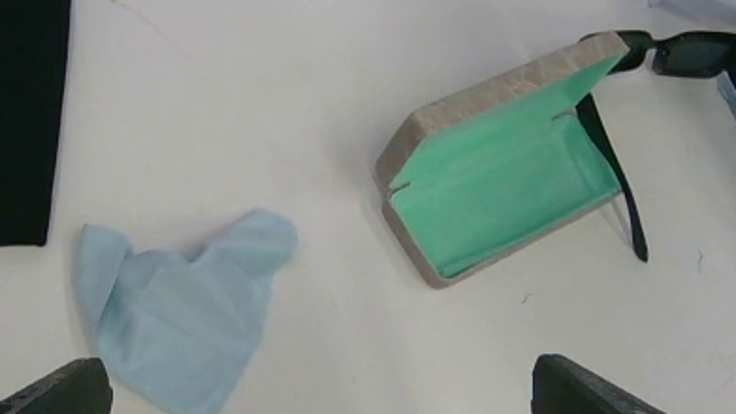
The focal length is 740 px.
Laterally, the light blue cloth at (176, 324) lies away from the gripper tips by 7.6 cm left.
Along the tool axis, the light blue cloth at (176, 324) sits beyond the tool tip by 14.6 cm.
